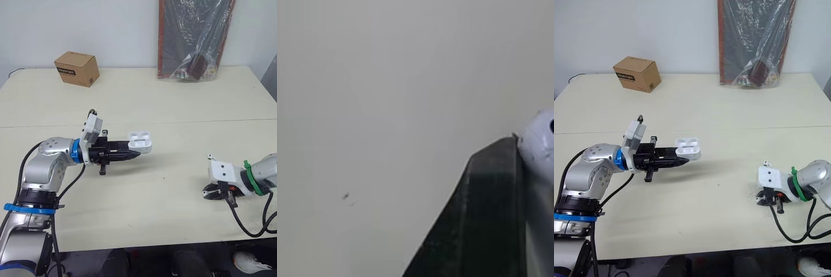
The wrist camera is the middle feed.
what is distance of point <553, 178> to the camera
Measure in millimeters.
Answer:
92 millimeters
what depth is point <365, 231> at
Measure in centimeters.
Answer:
11.0 centimeters
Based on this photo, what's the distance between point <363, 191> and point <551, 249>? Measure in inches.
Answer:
1.5 inches
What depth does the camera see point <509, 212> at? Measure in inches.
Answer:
2.9 inches
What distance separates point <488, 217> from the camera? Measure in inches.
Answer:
2.9 inches
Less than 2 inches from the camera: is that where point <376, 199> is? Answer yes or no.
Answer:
no
